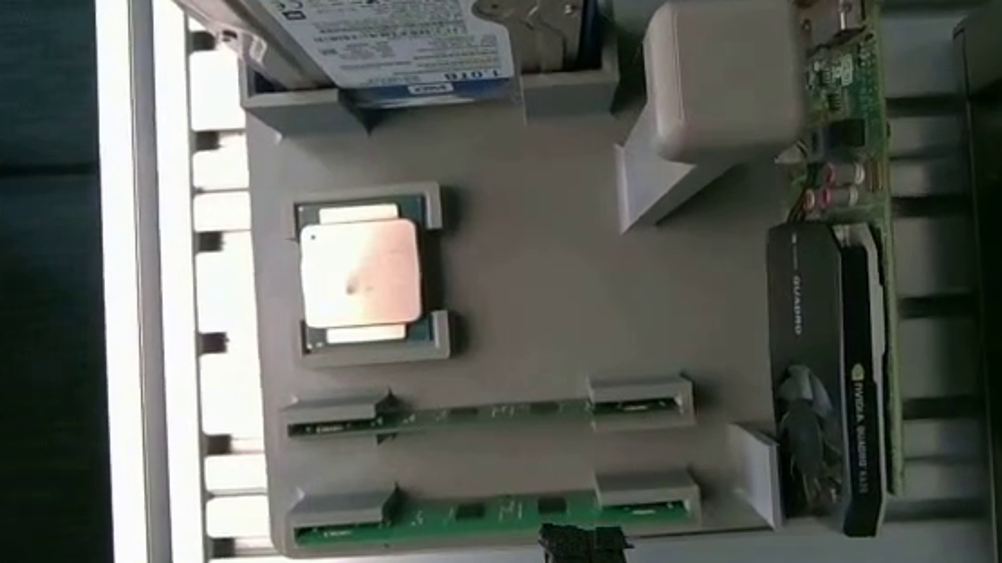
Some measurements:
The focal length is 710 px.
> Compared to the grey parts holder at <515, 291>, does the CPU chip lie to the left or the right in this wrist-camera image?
left
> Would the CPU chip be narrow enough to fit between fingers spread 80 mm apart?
yes
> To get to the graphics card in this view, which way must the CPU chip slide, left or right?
right
